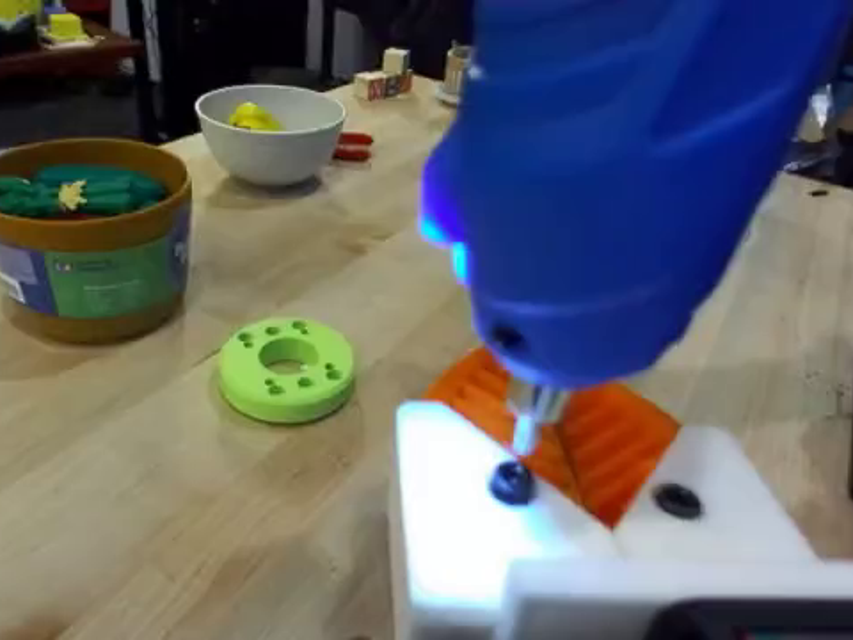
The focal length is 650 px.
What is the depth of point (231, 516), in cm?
34.0
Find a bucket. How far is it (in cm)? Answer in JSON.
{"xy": [89, 272], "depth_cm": 40.1}
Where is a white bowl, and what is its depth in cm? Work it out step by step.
Pixel: (274, 159)
Opposite edges: (205, 136), (338, 136)
Apparent span = 338 − 205 = 133 px
Physical span ≈ 12.8 cm
Depth = focal length × physical span ÷ apparent span = 650 × 12.8 ÷ 133 = 62.6 cm
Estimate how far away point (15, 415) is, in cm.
38.5
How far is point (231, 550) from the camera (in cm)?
32.3
